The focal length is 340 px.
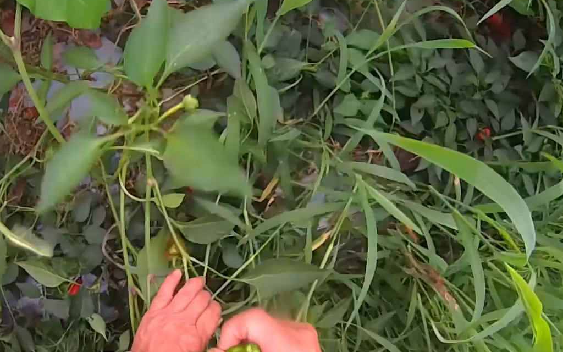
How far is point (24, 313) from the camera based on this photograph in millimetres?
490

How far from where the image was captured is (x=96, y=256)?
41.1 cm

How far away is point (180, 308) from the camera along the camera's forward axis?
1.096ft

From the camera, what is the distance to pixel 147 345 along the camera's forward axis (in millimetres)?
310

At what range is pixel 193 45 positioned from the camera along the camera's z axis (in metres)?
0.178

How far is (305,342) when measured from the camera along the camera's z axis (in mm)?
225

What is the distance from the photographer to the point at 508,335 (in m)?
0.364

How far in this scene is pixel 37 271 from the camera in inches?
14.95

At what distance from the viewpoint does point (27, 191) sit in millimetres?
446

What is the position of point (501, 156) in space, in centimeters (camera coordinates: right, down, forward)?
(36.1, -4.8, 47.0)
